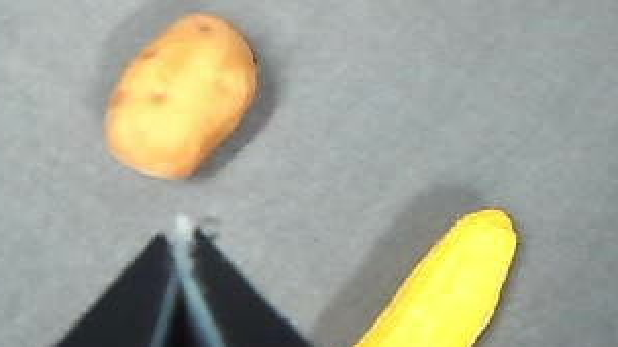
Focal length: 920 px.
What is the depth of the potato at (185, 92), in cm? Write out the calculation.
Real size ≈ 8.8 cm
Opposite edges: (119, 160), (241, 37)
Size in pixels = sqrt((241 - 119)^2 + (160 - 37)^2) = 173 px
Distance from the camera = focal length * real size / size in pixels = 920 * 8.8 / 173 = 46.8 cm
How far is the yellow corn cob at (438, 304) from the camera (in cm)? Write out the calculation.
Real size ≈ 3.9 cm
Opposite edges: (408, 280), (478, 335)
Size in pixels = sqrt((478 - 408)^2 + (335 - 280)^2) = 89 px
Distance from the camera = focal length * real size / size in pixels = 920 * 3.9 / 89 = 40.3 cm
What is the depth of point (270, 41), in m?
0.517
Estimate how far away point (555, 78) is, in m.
0.514
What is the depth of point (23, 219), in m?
0.471
